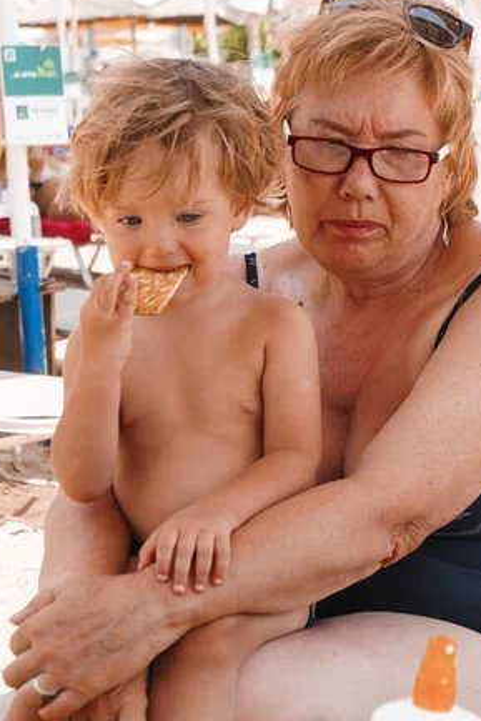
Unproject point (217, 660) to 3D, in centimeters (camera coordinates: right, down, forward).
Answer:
(-3, 43, 188)

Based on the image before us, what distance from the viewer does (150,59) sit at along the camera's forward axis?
232cm

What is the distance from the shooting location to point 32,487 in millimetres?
5944

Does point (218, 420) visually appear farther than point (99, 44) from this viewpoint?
No

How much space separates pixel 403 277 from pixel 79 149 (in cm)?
62

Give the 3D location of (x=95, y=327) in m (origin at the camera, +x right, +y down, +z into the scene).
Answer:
(-0.22, -0.05, 1.98)

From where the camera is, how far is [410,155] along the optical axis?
2208 mm

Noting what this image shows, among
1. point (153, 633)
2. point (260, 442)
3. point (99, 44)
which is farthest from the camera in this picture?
point (99, 44)

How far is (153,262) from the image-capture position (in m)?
2.13

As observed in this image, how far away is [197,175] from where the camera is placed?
2123mm

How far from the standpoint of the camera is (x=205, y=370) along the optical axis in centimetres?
218

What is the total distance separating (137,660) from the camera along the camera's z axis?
72.2 inches

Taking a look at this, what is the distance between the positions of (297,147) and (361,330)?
36 centimetres

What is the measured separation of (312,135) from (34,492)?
3.88 metres

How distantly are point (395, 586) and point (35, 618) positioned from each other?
605 millimetres

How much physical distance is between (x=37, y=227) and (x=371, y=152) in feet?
21.9

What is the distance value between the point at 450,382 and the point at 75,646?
26.9 inches

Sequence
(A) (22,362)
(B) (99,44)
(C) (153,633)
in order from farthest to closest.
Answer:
(B) (99,44)
(A) (22,362)
(C) (153,633)

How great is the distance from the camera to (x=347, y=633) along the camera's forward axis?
2025mm

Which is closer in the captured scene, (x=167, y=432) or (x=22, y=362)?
(x=167, y=432)

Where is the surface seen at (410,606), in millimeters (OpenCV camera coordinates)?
(276, 401, 2152)

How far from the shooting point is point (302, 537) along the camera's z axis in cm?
190

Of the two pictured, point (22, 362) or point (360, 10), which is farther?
point (22, 362)
